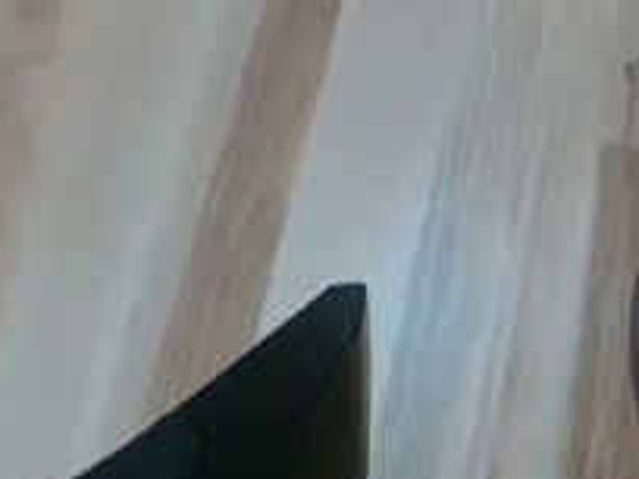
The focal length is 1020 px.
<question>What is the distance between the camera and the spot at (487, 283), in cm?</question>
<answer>30.6cm.</answer>
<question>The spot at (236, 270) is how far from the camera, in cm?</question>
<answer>32.9cm.</answer>
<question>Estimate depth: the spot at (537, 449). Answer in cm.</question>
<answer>29.6cm.</answer>
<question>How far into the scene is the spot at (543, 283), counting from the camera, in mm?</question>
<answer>301mm.</answer>
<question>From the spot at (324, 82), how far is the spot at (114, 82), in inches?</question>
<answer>2.9in.</answer>
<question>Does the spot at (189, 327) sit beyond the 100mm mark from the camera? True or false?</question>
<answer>True.</answer>
